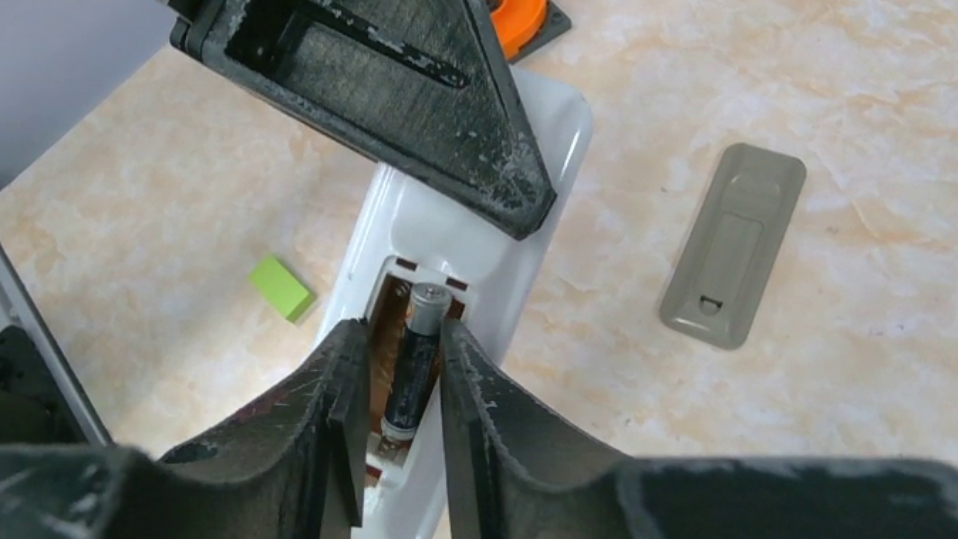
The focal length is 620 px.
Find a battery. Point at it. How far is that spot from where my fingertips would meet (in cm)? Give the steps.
Where the fingertips would meet: at (401, 332), depth ≈ 14.9 cm
Battery: at (428, 293), depth ≈ 14.8 cm
Ahead = object depth - fingertip depth = 14.8 - 14.9 = -0.1 cm
Right of the fingertips ≈ 0.6 cm
Down from the fingertips ≈ -0.9 cm
Total distance = √(ahead² + right² + down²) = √((-0.1)² + 0.6² + (-0.9)²) = 1.1 cm
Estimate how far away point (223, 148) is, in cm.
52.8
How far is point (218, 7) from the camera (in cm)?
13.2
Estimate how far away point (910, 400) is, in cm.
32.9
